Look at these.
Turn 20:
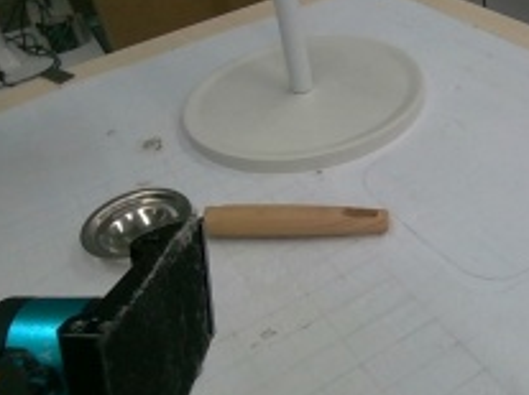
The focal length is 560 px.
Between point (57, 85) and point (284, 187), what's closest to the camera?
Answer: point (284, 187)
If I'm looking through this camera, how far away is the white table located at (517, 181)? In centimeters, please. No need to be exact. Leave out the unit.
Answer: 35
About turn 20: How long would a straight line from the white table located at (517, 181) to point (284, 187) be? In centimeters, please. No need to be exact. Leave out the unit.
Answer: 16
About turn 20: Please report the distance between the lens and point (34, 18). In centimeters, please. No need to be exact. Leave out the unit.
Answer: 223
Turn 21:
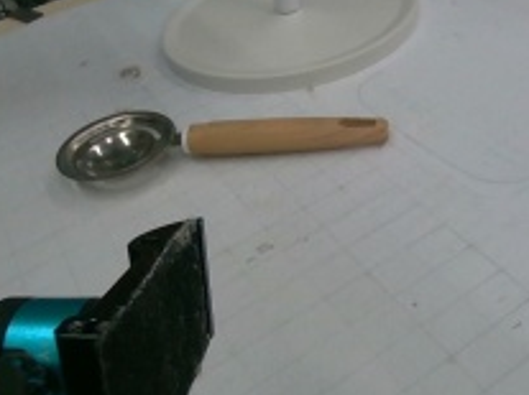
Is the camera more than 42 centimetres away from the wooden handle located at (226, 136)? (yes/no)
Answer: No.
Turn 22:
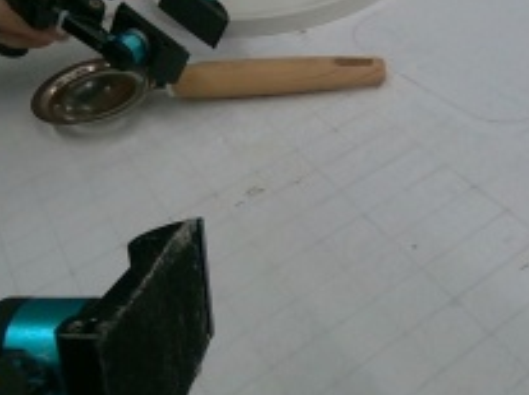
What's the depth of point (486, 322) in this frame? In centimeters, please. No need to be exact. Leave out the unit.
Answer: 19
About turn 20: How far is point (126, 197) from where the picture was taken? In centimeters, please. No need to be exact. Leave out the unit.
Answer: 41
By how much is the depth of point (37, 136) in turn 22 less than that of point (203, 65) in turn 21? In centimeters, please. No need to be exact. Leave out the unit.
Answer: 8
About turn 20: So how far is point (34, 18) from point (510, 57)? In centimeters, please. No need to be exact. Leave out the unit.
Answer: 210
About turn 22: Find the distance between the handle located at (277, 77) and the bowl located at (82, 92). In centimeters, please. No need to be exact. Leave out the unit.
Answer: 12
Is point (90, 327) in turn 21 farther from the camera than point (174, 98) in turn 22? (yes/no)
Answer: No.
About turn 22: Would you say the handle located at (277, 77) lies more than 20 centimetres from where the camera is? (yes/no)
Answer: Yes.
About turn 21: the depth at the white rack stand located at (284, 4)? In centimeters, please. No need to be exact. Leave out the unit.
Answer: 45
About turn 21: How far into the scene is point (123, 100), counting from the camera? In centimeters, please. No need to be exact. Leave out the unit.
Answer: 43
